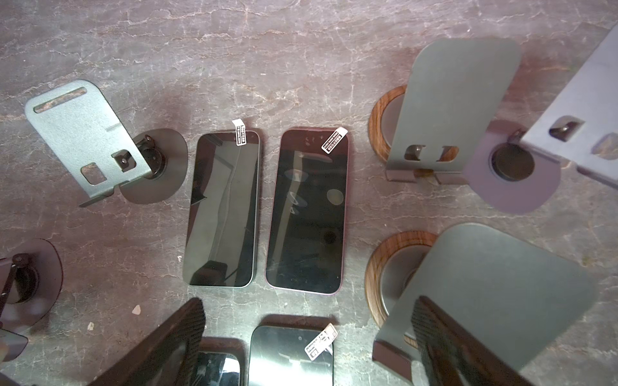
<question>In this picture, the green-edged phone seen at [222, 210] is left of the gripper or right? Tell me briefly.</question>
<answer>The green-edged phone seen at [222, 210]? left.</answer>
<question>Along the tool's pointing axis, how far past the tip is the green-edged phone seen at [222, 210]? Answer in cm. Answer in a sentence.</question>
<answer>I'd say 12.6 centimeters.</answer>
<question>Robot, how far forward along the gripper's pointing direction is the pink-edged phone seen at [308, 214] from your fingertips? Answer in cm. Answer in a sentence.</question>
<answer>That'd be 11.3 centimeters.</answer>
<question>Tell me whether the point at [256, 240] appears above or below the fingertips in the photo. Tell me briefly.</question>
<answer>The point at [256, 240] appears above the fingertips in the photo.</answer>
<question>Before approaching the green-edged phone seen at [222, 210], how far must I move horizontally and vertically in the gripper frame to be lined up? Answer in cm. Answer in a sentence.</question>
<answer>Go 8.1 centimeters to the left and 3.1 centimeters down.</answer>
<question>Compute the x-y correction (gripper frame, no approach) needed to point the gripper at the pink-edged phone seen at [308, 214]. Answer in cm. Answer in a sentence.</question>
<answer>Aligning the claw with the pink-edged phone seen at [308, 214] in the gripper's own frame takes 0.5 centimeters to the right and 2.7 centimeters down.</answer>
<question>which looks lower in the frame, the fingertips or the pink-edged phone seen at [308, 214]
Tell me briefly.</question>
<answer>The fingertips are lower in the frame.</answer>
